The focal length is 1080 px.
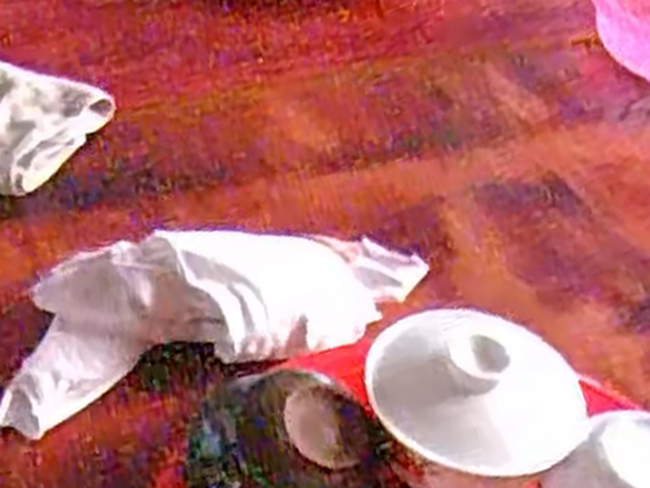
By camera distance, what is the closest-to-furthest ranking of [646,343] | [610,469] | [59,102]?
[610,469] → [646,343] → [59,102]

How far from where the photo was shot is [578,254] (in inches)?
25.46

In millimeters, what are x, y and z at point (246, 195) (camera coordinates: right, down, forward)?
(-48, -30, 659)

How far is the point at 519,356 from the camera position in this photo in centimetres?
48.2

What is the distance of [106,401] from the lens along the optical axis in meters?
0.526

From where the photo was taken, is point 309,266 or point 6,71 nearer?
point 309,266

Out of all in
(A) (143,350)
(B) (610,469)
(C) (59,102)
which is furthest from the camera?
(C) (59,102)

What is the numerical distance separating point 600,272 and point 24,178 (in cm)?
34.2

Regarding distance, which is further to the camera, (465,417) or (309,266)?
(309,266)

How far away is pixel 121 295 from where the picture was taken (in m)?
0.539

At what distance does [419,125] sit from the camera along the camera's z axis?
73.9cm

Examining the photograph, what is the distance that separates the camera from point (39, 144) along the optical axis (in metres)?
0.660

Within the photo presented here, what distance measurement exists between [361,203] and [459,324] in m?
0.194

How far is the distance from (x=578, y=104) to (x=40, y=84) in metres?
0.373

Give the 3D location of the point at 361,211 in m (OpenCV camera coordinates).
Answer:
(0.021, -0.020, 0.657)

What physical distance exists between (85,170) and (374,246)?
7.75 inches

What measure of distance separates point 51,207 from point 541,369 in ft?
1.019

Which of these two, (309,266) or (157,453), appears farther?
(309,266)

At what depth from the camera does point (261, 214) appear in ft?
2.114

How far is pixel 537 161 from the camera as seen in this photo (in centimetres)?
72.0

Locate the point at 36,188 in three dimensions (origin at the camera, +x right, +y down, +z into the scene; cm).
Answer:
(-17.8, -3.3, 65.5)

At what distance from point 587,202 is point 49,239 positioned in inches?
12.95

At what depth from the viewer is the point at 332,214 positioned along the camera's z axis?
65.3cm
